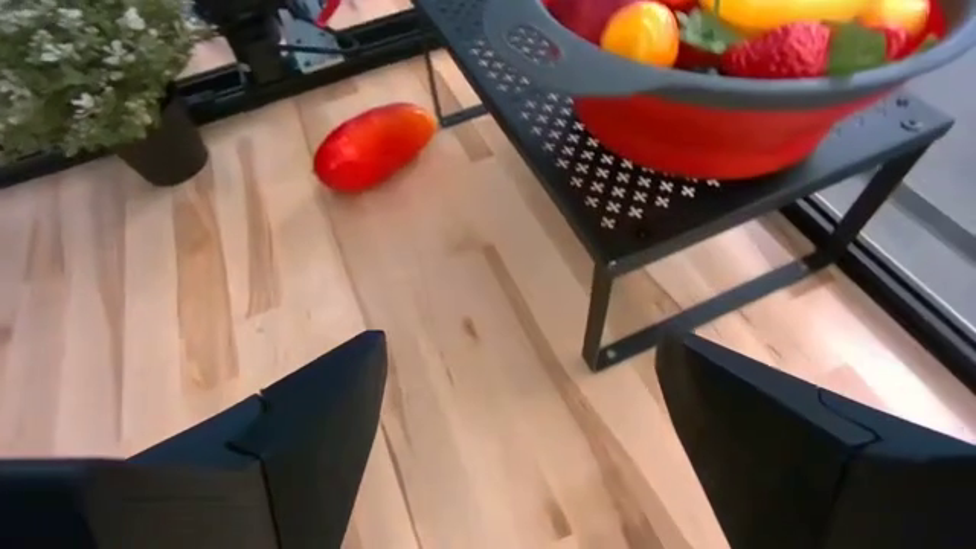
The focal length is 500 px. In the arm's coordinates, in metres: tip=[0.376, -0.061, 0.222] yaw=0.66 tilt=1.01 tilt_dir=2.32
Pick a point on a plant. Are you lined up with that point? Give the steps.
Plant: at (93, 52)
Going straight down, the gripper lands at: (556, 534)
Gap right in the picture ≈ -0.309 m
Gap up in the picture ≈ 0.292 m
Picture right, in the arm's axes = (cos(yaw), sin(yaw)) = (cos(0.66), sin(0.66)) = (0.790, 0.613)
Picture up, in the arm's axes = (-sin(yaw), cos(yaw)) = (-0.613, 0.790)
Move = gap right * picture right + gap up * picture up = -0.309 * (0.790, 0.613) + 0.292 * (-0.613, 0.790) = (-0.423, 0.041) m
Goal = tip + move = (0.376, -0.061) + (-0.423, 0.041) = (-0.047, -0.020) m
Distance to move = sqrt((-0.423)^2 + 0.041^2) = 0.425 m
Lined up (within 0.02 m)? 0.425 >= 0.02, so no
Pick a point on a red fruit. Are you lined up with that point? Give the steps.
Red fruit: at (382, 138)
Going straight down, the gripper lands at: (556, 534)
Gap right in the picture ≈ -0.128 m
Gap up in the picture ≈ 0.310 m
Picture right, in the arm's axes = (cos(yaw), sin(yaw)) = (cos(0.66), sin(0.66)) = (0.790, 0.613)
Picture up, in the arm's axes = (-sin(yaw), cos(yaw)) = (-0.613, 0.790)
Move = gap right * picture right + gap up * picture up = -0.128 * (0.790, 0.613) + 0.310 * (-0.613, 0.790) = (-0.291, 0.166) m
Goal = tip + move = (0.376, -0.061) + (-0.291, 0.166) = (0.085, 0.105) m
Distance to move = sqrt((-0.291)^2 + 0.166^2) = 0.335 m
Lined up (within 0.02 m)? 0.335 >= 0.02, so no
